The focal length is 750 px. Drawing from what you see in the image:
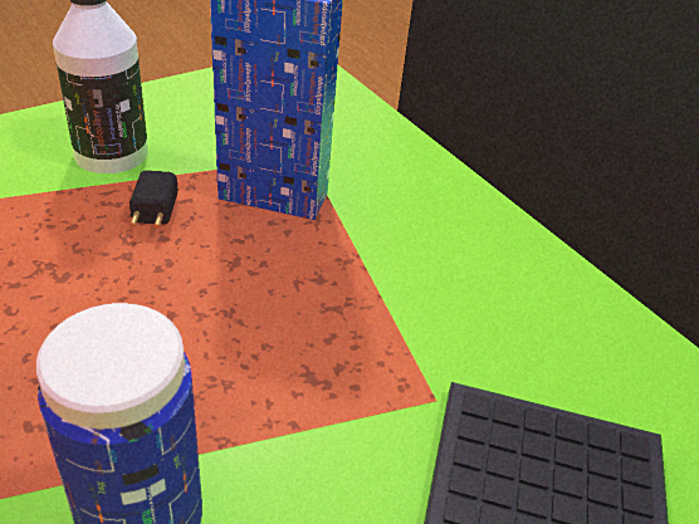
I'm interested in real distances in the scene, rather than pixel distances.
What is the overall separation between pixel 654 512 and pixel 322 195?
0.340 m

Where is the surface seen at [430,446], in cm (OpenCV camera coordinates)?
(5.0, 11.4, 47.0)

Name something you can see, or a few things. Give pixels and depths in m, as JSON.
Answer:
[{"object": "jar", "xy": [122, 426], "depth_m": 0.310}, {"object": "plug", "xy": [154, 197], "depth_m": 0.590}, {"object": "box", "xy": [274, 87], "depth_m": 0.554}]

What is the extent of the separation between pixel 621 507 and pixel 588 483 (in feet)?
0.067

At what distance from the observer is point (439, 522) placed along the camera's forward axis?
417 millimetres

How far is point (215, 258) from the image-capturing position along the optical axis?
1.909 ft

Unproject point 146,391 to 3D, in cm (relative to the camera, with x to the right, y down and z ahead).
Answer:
(-8.5, 5.4, 30.8)

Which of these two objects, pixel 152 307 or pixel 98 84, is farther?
pixel 98 84

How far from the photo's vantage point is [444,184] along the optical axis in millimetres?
683

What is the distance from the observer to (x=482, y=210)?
2.156 ft

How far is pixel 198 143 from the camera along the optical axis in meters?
0.701

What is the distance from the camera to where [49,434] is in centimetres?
32.4

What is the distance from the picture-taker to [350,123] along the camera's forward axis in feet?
2.456

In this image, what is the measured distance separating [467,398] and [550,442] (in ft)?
0.179

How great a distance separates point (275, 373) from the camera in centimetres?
50.1

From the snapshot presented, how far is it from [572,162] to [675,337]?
0.290 metres
